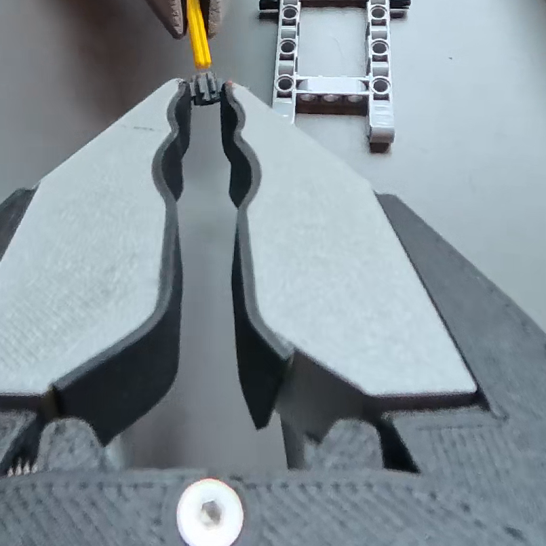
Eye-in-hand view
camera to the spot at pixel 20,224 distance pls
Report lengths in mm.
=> 84 mm or so.
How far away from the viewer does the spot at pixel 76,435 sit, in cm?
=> About 6.3 cm.
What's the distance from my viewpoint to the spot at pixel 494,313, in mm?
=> I'd estimate 82 mm.
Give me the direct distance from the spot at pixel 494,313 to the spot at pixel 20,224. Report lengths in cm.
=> 7.1 cm or so.
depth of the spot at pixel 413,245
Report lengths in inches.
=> Depth: 3.5 in.
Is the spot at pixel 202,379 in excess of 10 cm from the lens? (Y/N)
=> Y
